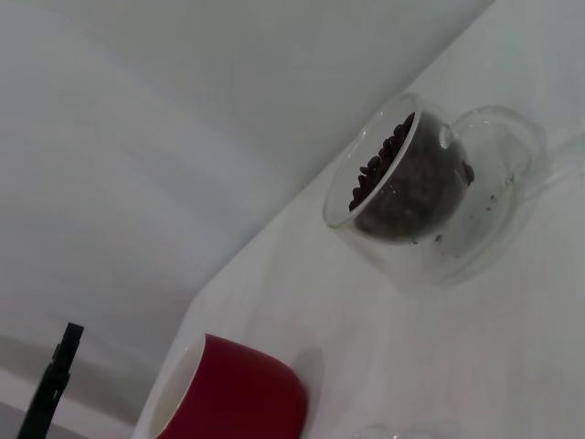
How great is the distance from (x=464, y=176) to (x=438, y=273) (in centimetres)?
6.5

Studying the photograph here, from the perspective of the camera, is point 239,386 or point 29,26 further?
point 29,26

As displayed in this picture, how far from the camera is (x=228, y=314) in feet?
2.324

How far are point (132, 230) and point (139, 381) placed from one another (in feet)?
2.093

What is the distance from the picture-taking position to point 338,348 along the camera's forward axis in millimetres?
389

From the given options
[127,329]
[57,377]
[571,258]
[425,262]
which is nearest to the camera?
[571,258]

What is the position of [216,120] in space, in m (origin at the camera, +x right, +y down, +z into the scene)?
(-0.100, -0.123, 0.675)

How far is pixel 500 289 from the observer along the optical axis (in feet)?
0.893

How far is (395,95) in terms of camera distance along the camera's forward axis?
585mm

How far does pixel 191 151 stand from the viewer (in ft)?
2.388

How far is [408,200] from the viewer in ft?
0.910

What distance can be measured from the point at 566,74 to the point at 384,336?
0.612 ft

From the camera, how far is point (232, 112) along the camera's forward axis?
66.0 centimetres

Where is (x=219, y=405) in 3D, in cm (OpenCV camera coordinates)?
(-4.9, 11.6, 34.9)

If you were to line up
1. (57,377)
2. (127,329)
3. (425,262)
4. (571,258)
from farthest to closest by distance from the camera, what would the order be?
1. (127,329)
2. (57,377)
3. (425,262)
4. (571,258)

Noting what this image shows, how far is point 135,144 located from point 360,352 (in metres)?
0.500

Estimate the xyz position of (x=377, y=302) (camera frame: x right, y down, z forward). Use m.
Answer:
(0.053, 0.055, 0.374)

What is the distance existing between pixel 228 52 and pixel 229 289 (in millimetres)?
328

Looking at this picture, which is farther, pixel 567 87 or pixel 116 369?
pixel 116 369

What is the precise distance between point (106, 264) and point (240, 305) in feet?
1.404

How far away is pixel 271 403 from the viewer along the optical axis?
365 mm

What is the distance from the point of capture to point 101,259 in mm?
995
